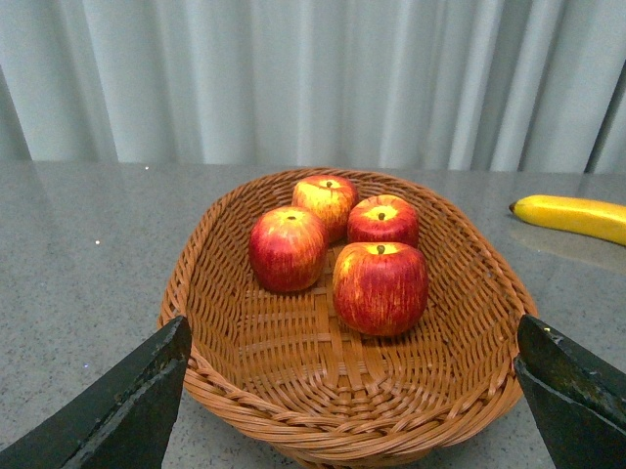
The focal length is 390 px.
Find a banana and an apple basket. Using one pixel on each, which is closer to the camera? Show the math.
Banana: pixel (597, 219), depth ≈ 45.1 cm
Apple basket: pixel (335, 396), depth ≈ 24.9 cm
Comparison: 24.9 < 45.1
Answer: apple basket
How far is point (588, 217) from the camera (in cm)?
45.5
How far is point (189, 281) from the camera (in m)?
0.262
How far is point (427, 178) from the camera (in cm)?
63.9
